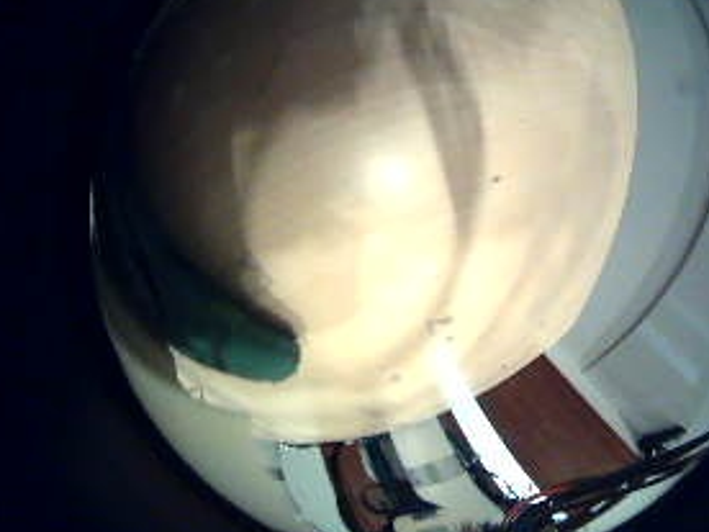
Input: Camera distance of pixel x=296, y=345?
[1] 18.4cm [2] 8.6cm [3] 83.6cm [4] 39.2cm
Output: 2
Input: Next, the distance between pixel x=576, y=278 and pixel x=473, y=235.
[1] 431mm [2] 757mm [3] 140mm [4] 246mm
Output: 3
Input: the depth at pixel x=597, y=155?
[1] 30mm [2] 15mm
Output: 1
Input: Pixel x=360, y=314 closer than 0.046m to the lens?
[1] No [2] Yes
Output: 1
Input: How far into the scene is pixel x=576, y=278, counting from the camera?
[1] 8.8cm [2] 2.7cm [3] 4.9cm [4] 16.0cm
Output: 1
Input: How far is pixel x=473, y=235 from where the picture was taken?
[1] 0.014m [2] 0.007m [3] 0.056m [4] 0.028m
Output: 3
